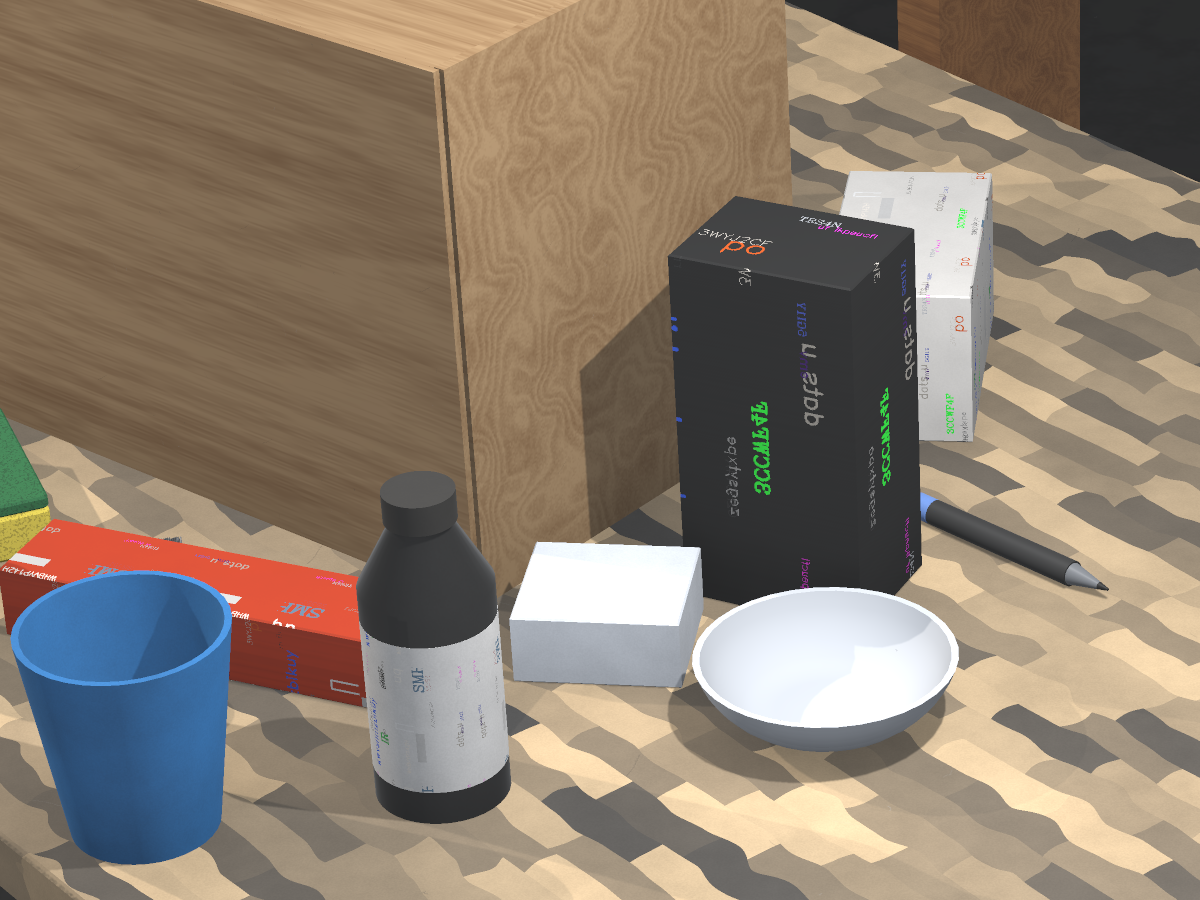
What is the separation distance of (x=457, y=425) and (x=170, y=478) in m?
0.21

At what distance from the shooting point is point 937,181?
2.07 metres

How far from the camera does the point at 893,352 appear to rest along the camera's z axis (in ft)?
6.01

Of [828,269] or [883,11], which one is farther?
[883,11]

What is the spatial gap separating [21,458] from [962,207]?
1.498ft

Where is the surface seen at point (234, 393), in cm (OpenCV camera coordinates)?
(-16.5, -2.5, 195.0)

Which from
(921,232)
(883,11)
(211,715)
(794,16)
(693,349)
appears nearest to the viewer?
(211,715)

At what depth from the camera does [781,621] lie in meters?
1.83

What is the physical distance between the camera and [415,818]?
175.1 cm

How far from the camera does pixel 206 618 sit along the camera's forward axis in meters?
1.74

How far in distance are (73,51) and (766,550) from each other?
0.38 metres

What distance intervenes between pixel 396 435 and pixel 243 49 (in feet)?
0.59

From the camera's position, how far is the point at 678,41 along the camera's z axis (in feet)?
6.20

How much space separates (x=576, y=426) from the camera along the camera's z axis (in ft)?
6.27

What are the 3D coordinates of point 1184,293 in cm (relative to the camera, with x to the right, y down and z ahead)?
(28.6, -7.7, 212.1)

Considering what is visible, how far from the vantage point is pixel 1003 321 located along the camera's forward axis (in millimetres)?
2106

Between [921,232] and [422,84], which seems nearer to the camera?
[422,84]
